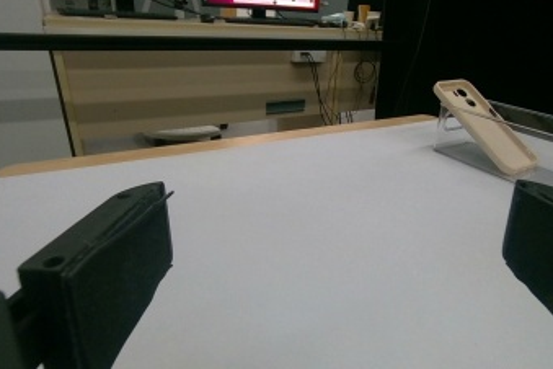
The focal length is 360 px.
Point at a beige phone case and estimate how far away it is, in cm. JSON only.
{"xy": [485, 126], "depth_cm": 49.1}
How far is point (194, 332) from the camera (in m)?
0.213
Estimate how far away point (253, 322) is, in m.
0.222
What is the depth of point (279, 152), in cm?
49.7
